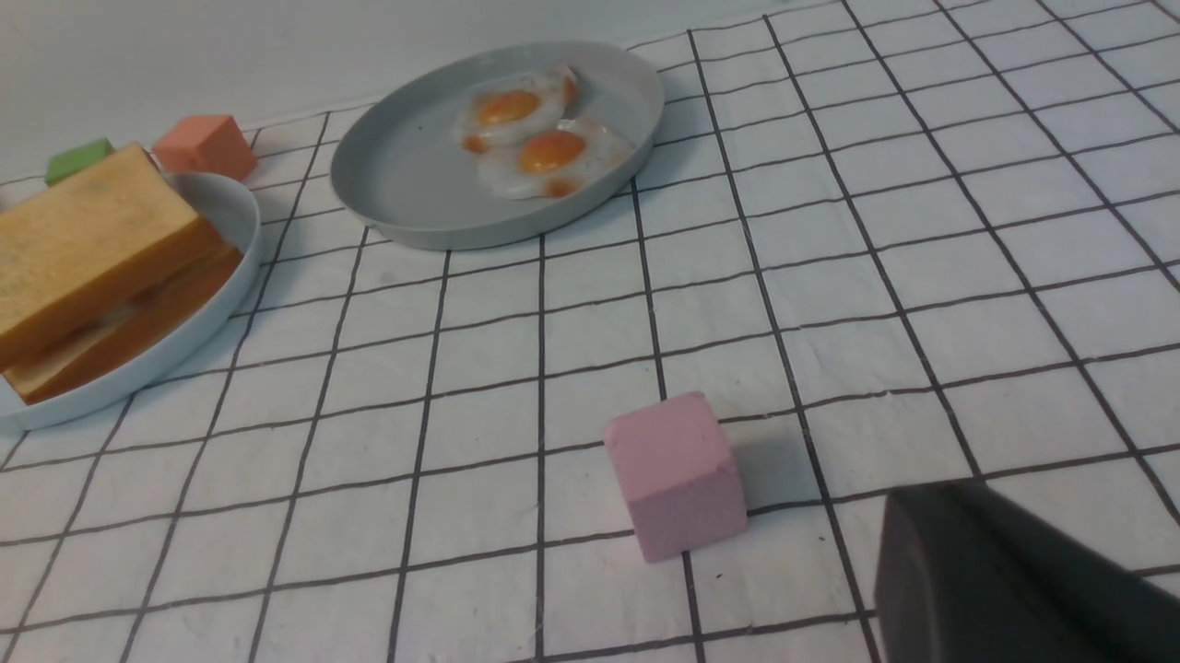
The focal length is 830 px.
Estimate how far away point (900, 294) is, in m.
0.331
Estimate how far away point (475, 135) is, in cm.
46.9
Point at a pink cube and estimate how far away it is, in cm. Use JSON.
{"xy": [669, 452], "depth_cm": 25.3}
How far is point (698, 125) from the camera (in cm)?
45.3
